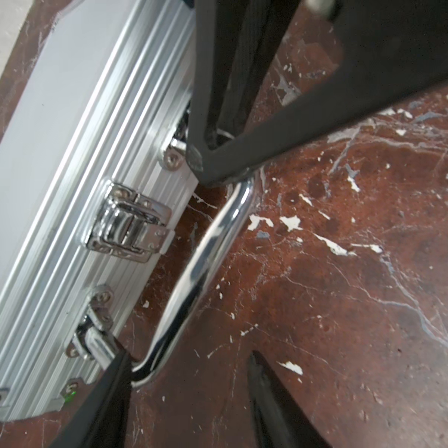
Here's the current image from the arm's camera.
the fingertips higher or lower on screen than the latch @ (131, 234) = lower
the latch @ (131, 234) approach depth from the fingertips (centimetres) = 3.9
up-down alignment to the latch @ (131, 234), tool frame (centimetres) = up by 3.1
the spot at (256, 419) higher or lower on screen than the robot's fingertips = lower
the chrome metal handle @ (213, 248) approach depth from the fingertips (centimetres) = 1.2
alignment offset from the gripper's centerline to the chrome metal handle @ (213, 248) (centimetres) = right by 0.9; up by 4.1
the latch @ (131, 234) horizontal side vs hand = left
